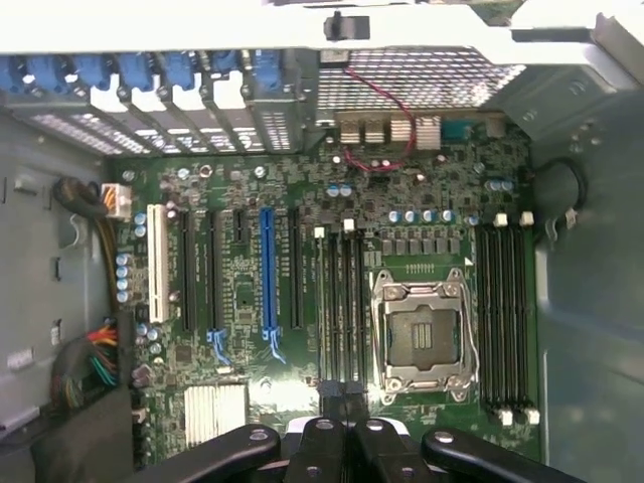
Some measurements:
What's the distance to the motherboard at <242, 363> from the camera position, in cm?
30.5 cm

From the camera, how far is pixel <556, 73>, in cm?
20.1 cm

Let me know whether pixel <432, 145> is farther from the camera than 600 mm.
No

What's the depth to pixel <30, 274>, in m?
0.222 m

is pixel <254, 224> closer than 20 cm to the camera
No

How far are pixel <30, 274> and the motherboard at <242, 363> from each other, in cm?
15.2 cm

